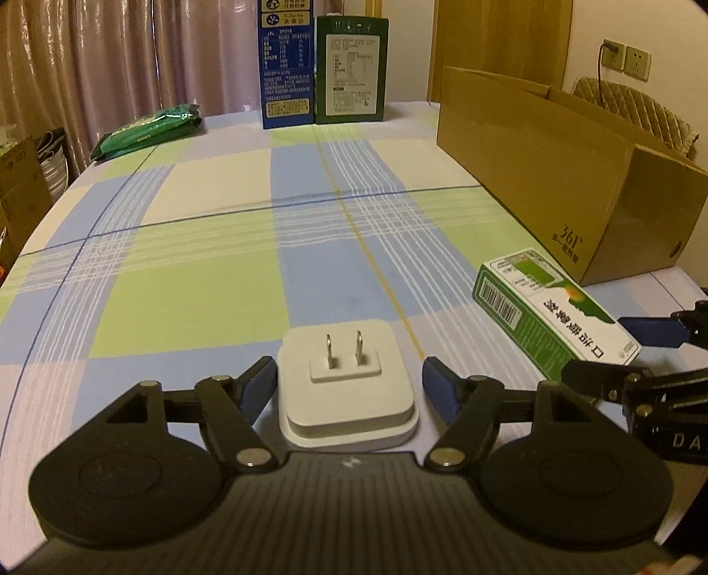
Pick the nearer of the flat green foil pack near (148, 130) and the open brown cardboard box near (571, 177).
the open brown cardboard box
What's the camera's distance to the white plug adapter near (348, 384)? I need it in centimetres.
13.2 centimetres
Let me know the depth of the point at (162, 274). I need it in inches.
9.3 inches
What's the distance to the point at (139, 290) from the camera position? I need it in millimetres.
222 millimetres
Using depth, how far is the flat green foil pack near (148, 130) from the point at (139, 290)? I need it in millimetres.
417 millimetres
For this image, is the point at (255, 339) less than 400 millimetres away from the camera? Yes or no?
yes
